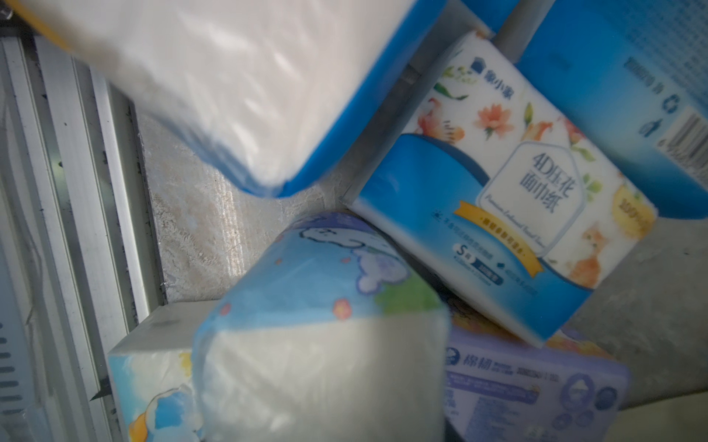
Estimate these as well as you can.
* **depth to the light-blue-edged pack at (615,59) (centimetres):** 11.2
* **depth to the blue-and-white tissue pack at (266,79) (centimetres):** 4.5
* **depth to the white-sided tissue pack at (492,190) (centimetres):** 11.3
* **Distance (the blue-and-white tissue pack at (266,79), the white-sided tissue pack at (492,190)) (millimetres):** 108
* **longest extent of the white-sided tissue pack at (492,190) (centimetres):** 12.4
